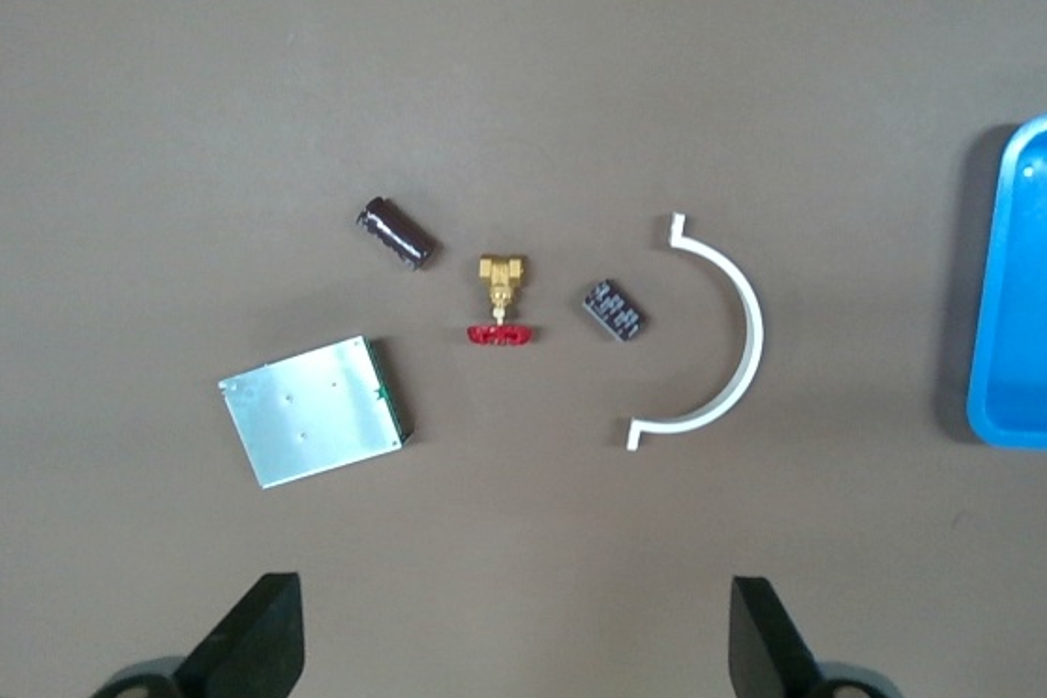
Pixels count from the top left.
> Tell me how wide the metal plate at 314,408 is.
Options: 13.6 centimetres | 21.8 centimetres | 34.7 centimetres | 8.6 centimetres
13.6 centimetres
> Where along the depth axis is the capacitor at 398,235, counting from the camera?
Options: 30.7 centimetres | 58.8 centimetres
58.8 centimetres
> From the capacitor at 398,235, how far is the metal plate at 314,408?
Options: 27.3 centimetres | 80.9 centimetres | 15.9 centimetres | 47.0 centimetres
15.9 centimetres
